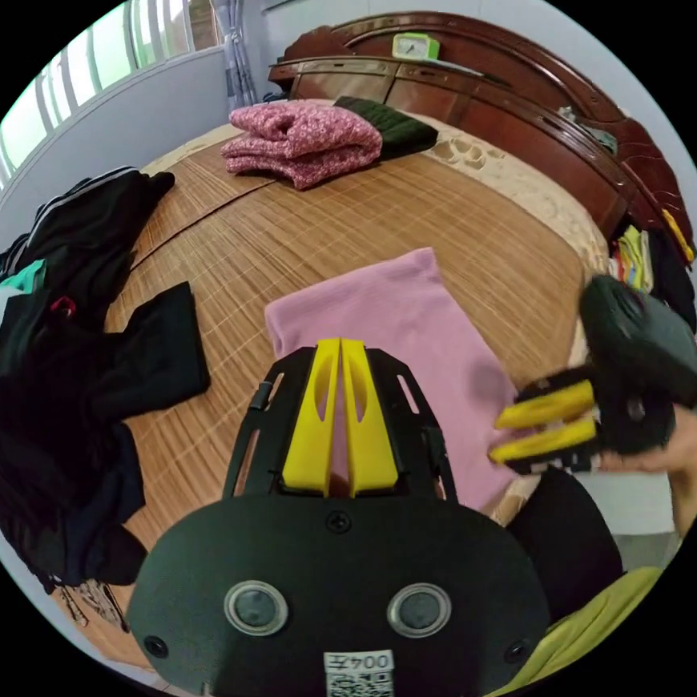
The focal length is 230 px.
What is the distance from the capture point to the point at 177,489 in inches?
10.04

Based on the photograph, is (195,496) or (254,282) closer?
(195,496)

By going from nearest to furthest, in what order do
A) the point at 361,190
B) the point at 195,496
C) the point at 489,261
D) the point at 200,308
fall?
the point at 195,496 < the point at 200,308 < the point at 489,261 < the point at 361,190

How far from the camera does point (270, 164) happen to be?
1.605 feet

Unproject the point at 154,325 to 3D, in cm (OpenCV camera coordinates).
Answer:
(-37.9, -4.4, 34.1)

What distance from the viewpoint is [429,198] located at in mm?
552

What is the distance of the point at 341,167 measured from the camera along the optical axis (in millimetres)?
546

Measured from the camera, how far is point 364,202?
52.4cm

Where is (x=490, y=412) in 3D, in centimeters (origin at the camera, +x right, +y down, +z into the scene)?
(21.7, 9.6, 29.9)

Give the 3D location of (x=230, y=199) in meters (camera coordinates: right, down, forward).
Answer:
(-0.335, -0.428, 0.511)

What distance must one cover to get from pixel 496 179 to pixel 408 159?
0.351 meters

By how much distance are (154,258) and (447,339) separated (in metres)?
0.711

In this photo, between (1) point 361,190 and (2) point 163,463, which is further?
(1) point 361,190

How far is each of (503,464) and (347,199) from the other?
664 mm

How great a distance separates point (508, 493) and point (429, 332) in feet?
0.987

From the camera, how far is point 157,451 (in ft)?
0.900

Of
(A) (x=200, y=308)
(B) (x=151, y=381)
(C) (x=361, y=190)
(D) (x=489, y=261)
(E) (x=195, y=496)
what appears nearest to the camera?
(E) (x=195, y=496)

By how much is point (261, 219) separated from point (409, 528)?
24.10 inches

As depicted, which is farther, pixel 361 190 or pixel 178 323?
pixel 361 190

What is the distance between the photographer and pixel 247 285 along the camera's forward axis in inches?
15.87

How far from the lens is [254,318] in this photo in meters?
0.376

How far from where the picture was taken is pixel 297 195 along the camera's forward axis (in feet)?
1.729

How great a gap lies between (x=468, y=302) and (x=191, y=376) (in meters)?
0.513
